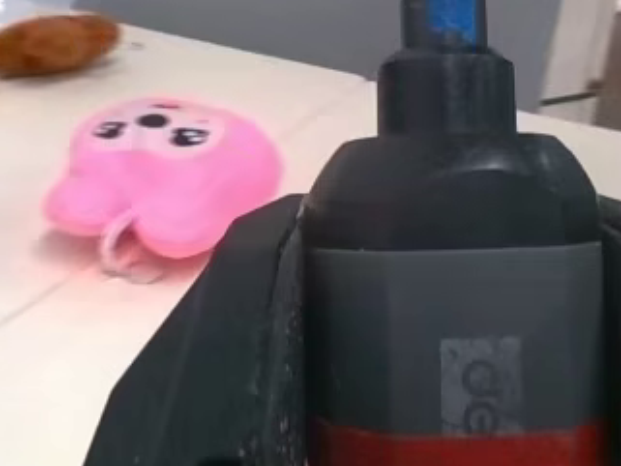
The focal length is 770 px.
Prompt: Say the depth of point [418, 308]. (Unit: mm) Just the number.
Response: 75

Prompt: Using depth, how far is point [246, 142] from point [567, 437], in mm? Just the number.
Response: 277

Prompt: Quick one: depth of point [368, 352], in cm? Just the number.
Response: 8

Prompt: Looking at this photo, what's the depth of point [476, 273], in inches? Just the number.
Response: 3

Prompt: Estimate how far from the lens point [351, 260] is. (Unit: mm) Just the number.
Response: 78

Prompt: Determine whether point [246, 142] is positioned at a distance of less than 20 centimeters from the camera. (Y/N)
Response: N.

